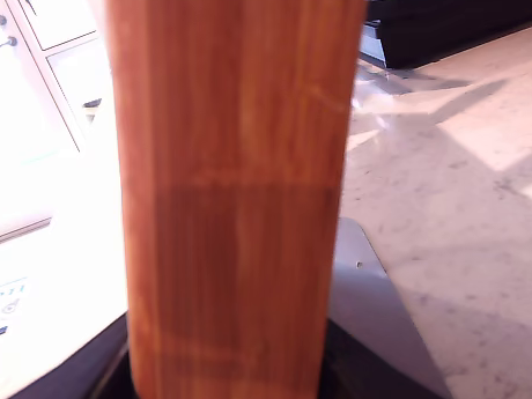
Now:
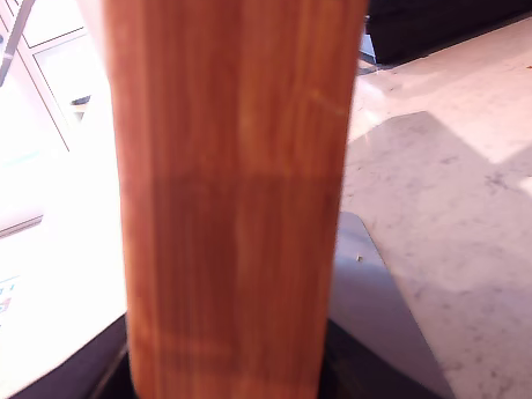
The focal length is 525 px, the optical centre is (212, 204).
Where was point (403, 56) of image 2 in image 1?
[413, 60]
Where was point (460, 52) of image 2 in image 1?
[471, 57]
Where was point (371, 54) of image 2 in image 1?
[381, 59]
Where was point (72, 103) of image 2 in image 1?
[84, 106]
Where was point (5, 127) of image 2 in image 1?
[17, 129]
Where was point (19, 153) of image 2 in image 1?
[30, 154]
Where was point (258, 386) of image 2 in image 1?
moved
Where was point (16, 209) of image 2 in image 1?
[27, 210]
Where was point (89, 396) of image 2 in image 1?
on the gripper
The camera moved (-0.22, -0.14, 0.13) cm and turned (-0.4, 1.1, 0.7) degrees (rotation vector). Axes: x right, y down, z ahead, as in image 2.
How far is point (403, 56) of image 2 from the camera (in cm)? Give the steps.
In image 1: (413, 60)
Lens distortion: small
Without the rotation = (413, 60) rotated by (0.4, -1.1, -0.7) degrees = (400, 55)
Shift in x = 400 - 403 = -3 px, too small to triangulate
Depth by eye: about 61.9 cm
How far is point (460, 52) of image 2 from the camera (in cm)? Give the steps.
In image 1: (471, 57)
Lens distortion: small
Without the rotation = (471, 57) rotated by (0.4, -1.1, -0.7) degrees = (457, 51)
Shift in x = 457 - 460 = -3 px, too small to triangulate
Depth by eye: about 58.0 cm
